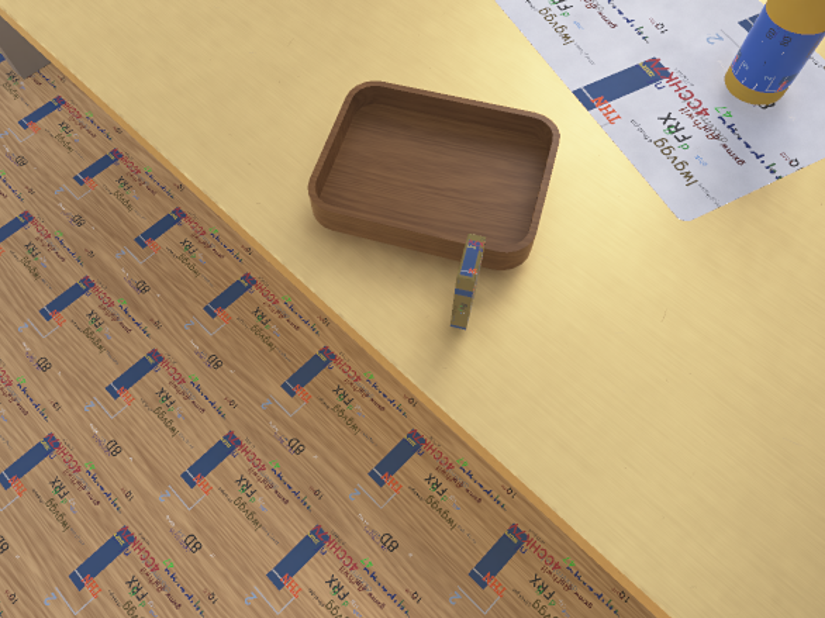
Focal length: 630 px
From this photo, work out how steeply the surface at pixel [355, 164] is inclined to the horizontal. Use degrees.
0°.
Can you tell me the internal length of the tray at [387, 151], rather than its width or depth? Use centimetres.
18.2 cm.
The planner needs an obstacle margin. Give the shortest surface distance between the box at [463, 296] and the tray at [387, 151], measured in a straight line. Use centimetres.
2.3 cm.
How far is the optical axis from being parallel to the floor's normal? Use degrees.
27°.
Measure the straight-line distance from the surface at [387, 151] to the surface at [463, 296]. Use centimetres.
19.1 cm.
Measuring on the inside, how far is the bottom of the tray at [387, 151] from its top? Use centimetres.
2.2 cm.
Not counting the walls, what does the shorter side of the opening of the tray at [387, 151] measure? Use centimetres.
13.7 cm.
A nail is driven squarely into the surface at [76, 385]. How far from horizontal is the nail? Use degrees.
90°.
